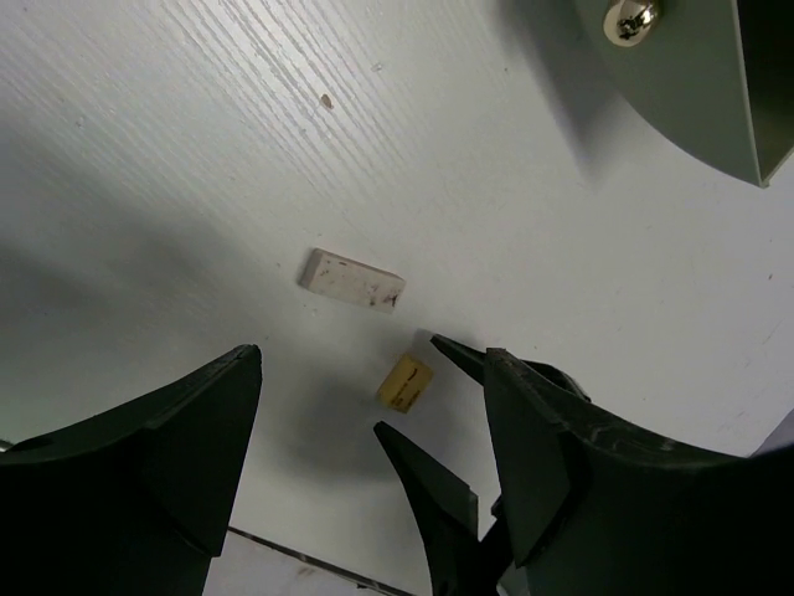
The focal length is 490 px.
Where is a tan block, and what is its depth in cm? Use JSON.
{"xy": [406, 381], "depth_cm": 30.1}
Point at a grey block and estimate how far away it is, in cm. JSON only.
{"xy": [354, 277], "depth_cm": 25.0}
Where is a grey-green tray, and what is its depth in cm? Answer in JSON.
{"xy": [695, 87], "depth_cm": 22.1}
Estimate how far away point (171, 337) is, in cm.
22.9
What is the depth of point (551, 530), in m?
0.09
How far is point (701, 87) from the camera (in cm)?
21.8
